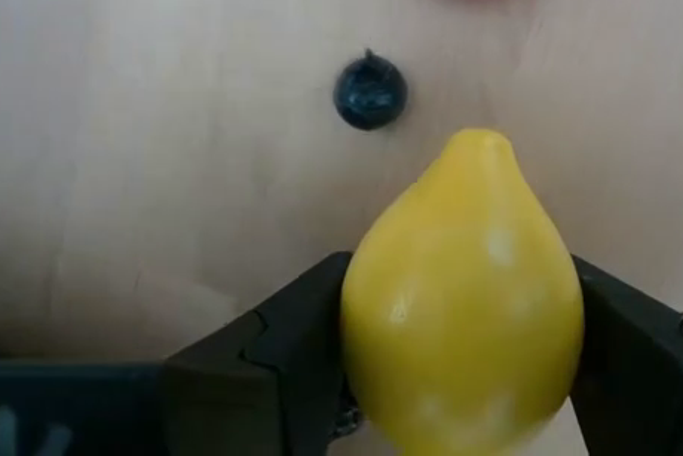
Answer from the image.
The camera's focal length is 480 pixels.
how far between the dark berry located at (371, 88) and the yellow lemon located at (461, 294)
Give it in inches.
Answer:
About 1.8 in.
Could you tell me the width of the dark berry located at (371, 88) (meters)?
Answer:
Something like 0.015 m.
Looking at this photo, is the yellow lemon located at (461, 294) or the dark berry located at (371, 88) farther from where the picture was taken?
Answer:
The dark berry is deeper.
